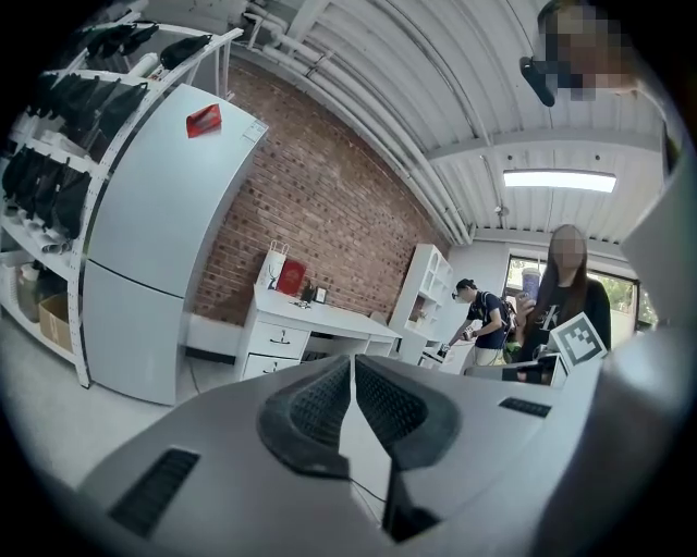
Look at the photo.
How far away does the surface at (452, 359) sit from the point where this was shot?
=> That's 1.58 m.
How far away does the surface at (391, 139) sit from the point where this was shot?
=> That's 1.33 m.
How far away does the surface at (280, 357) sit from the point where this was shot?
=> That's 0.83 m.
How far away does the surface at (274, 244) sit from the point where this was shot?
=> That's 1.21 m.
